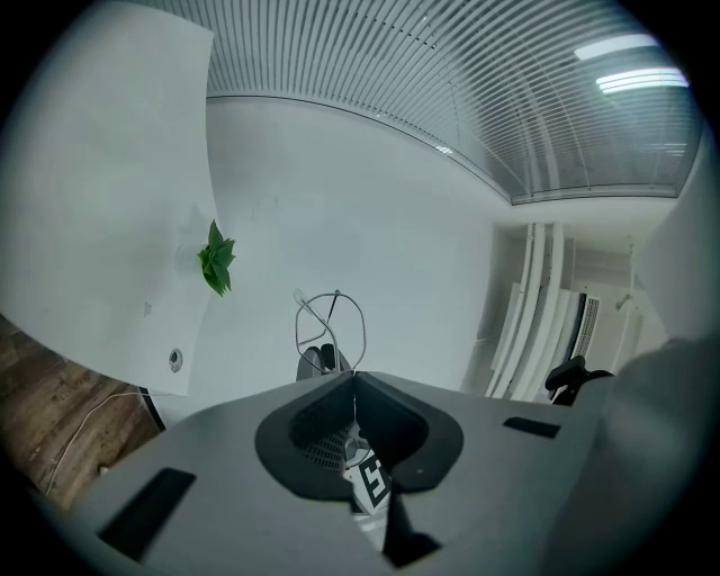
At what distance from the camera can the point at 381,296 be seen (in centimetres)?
63.6

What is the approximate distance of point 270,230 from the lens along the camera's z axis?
0.468 metres

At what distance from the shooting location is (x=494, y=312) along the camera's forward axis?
964 millimetres

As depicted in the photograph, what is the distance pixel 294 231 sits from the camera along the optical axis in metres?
0.494

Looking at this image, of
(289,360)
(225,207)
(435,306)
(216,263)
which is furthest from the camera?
(435,306)

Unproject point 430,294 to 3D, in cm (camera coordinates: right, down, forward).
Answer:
(30.5, 3.0, 71.8)

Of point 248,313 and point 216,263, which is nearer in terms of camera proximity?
point 216,263

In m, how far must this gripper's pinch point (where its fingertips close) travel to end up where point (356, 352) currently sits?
0.557

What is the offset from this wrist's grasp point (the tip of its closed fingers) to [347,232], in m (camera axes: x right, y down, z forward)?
(-0.055, -0.239, 0.442)

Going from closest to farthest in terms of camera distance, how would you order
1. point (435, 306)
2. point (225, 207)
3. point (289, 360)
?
point (225, 207) < point (289, 360) < point (435, 306)

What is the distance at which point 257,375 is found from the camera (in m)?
0.509

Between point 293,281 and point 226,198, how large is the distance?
13.36 inches

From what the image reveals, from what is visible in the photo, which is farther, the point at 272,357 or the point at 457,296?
the point at 457,296

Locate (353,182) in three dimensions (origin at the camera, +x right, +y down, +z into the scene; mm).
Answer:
(-25, -361, 530)

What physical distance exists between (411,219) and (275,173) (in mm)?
511

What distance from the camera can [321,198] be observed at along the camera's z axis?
504 millimetres

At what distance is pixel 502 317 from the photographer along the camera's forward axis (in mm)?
991

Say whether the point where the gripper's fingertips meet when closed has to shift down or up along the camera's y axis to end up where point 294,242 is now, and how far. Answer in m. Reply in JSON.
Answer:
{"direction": "up", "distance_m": 0.194}

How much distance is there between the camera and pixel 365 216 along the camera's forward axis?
564 mm

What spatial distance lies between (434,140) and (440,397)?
2.705ft

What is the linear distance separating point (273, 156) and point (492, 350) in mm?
1574

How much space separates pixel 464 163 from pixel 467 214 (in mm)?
244

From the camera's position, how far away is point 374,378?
88 mm

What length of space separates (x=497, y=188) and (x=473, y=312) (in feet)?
2.271

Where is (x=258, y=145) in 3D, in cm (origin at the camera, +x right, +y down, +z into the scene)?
(-32.9, -45.5, 39.9)

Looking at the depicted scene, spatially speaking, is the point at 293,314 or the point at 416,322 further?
the point at 416,322

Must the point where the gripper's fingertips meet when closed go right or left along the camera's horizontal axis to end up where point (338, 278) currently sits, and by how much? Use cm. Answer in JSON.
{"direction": "left", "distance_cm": 8.6}
